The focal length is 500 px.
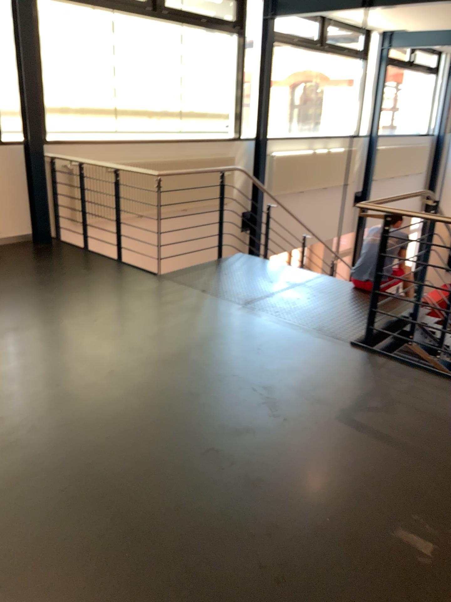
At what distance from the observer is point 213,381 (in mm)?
3053

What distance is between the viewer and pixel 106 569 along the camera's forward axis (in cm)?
178

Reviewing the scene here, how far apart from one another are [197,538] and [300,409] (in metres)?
1.06

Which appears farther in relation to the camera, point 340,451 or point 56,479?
point 340,451

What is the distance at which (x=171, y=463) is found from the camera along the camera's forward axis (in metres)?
2.32

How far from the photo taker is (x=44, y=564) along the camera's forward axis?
70.4 inches

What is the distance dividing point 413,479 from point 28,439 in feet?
5.94

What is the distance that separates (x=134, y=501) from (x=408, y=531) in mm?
1106

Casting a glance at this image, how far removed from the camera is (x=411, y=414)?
9.12ft

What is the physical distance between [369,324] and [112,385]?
188 centimetres

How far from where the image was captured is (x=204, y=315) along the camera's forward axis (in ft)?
13.2

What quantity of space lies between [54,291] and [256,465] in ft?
8.96

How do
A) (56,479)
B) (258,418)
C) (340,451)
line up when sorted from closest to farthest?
(56,479)
(340,451)
(258,418)

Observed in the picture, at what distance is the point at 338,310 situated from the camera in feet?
13.9

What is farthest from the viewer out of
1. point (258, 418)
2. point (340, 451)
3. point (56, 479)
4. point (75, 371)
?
point (75, 371)

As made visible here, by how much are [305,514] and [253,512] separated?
210mm

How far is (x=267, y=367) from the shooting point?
3.25 meters

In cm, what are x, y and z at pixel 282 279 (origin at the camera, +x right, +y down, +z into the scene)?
(55, -14, 489)

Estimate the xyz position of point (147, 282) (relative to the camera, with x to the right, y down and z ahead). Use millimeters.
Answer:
(-719, -114, 4738)

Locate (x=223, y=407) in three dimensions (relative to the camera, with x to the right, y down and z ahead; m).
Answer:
(-0.01, 0.62, 2.79)

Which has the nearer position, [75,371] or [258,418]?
[258,418]

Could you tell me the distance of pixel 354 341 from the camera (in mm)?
3672
